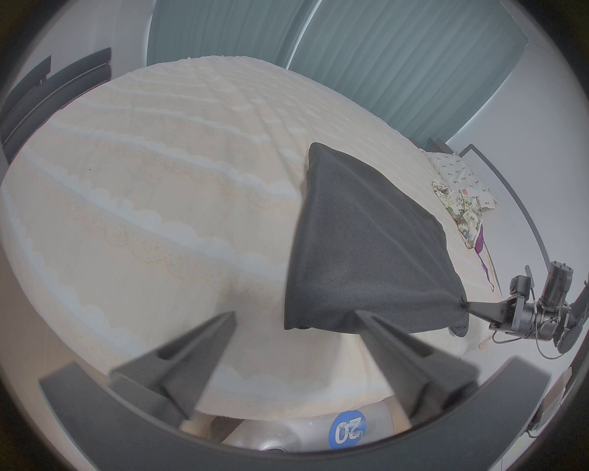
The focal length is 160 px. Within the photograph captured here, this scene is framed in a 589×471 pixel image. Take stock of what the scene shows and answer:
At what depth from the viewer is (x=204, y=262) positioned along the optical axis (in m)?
0.095

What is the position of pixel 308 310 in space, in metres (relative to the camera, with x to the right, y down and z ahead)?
(0.009, 0.050, 0.101)

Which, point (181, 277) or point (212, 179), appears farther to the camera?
point (212, 179)

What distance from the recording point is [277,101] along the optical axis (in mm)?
289

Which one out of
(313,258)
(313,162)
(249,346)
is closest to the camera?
(249,346)

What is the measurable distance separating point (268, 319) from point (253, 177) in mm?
125

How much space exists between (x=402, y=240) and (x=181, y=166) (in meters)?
0.246

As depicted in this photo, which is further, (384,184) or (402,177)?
(402,177)

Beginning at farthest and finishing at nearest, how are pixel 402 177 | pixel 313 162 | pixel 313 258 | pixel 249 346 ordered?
1. pixel 402 177
2. pixel 313 162
3. pixel 313 258
4. pixel 249 346

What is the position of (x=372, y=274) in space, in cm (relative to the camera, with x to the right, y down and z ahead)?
(6.6, 3.3, 12.4)

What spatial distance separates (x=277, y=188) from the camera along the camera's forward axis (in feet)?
0.497

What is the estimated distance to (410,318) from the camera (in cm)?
13.1

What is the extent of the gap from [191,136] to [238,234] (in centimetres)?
14.0

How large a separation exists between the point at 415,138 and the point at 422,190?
1616mm

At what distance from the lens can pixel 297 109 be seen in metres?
0.301

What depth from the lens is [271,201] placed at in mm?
141

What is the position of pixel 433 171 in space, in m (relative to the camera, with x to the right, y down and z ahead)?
(0.965, -0.444, 0.831)

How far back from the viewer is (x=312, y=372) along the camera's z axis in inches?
3.40

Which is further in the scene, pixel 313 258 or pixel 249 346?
pixel 313 258

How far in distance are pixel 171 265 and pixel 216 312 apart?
42mm

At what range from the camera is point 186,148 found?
0.439ft

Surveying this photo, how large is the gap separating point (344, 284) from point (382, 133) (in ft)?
2.581

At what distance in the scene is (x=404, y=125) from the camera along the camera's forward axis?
1.218m
